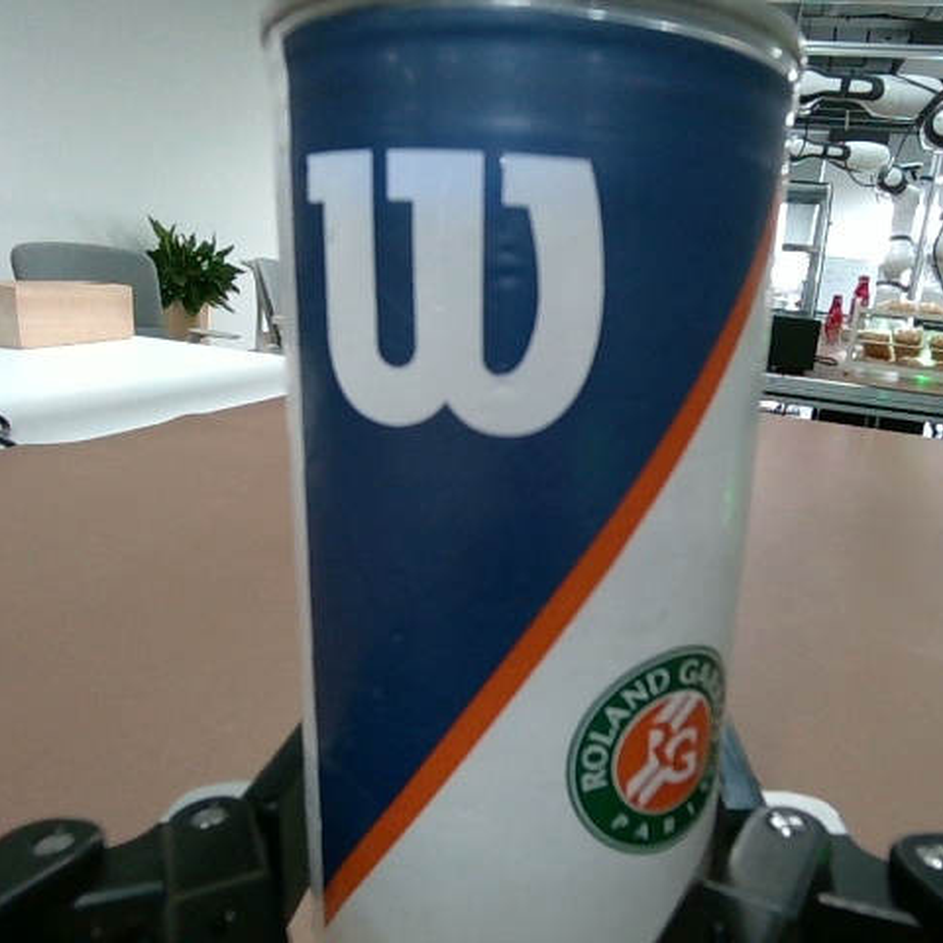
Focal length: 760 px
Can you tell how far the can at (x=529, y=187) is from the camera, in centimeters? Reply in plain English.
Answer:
About 6.9 cm from the camera.
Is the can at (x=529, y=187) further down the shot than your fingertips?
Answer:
No.
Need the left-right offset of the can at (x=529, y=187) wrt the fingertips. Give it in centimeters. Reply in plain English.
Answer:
From here, 0.7 cm to the right.
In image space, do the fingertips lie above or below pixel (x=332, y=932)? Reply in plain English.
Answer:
In the image, the fingertips are above pixel (x=332, y=932).
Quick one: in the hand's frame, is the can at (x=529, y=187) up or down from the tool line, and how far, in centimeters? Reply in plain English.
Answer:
You need 9.7 cm up.
